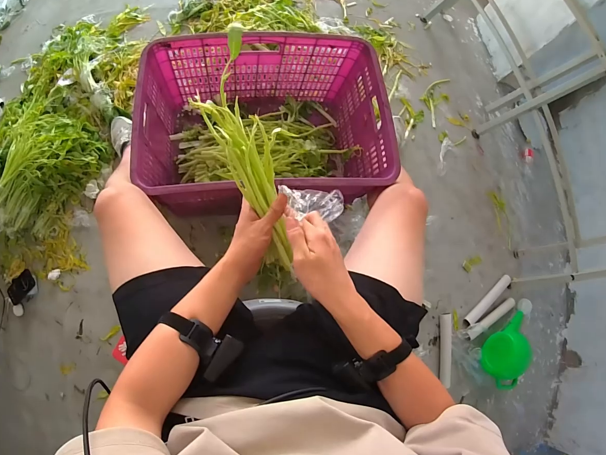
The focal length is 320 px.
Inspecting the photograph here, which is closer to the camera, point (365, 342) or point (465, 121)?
point (365, 342)

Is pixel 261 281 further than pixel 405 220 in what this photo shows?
Yes

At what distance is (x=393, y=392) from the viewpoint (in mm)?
374

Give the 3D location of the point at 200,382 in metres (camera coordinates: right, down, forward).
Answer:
(-0.131, 0.204, 0.365)

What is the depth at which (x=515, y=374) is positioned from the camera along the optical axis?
3.205 feet

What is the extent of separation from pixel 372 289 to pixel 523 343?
3.120 ft

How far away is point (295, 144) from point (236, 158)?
412mm

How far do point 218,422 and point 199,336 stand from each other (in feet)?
0.379

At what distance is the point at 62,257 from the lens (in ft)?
2.805

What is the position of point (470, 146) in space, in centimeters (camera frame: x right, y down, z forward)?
(74.7, -35.5, 123.7)

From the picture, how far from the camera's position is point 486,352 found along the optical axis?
99.5 centimetres

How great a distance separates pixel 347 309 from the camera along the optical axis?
0.393 meters

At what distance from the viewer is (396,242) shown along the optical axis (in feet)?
1.838

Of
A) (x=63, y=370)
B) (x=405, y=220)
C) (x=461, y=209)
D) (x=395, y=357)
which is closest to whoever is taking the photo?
(x=395, y=357)

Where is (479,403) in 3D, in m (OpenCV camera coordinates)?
(0.768, 0.738, 1.044)

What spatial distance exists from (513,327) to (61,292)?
5.629 feet

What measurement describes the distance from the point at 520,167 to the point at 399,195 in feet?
3.642

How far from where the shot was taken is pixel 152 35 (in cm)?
103.4

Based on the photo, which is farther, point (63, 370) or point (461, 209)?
point (461, 209)

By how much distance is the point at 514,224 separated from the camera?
121.7 centimetres

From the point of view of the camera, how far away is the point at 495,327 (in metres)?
1.088

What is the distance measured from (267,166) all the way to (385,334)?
1.016 feet

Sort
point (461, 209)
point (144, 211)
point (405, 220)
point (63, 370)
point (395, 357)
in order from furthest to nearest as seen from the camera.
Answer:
1. point (461, 209)
2. point (63, 370)
3. point (405, 220)
4. point (144, 211)
5. point (395, 357)
